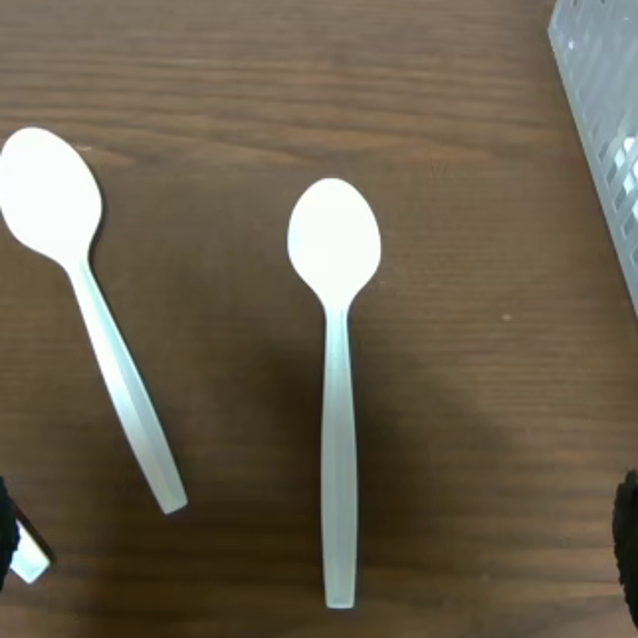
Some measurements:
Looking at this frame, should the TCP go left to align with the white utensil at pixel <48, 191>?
yes

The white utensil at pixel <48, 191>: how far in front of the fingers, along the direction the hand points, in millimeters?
approx. 181 mm

